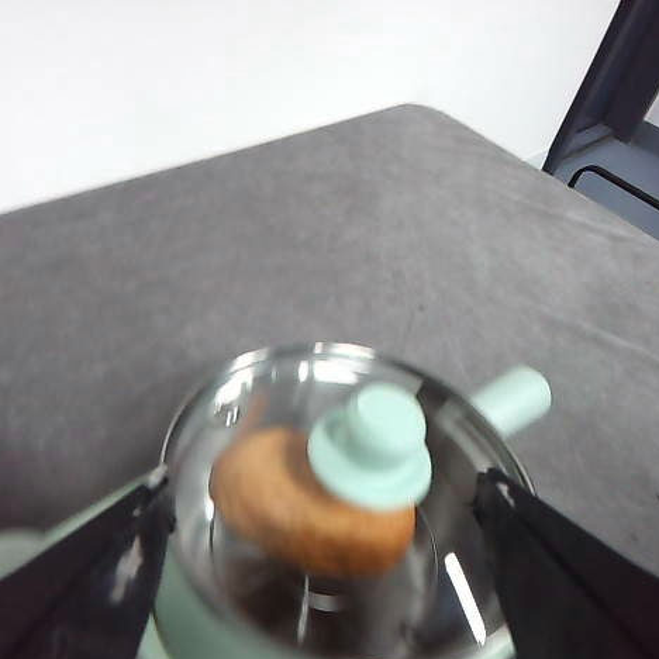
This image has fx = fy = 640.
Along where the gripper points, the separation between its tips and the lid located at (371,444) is 3.7 inches.
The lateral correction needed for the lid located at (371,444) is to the right.
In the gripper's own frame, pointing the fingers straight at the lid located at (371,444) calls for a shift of 0.6 inches right and 1.7 inches down.
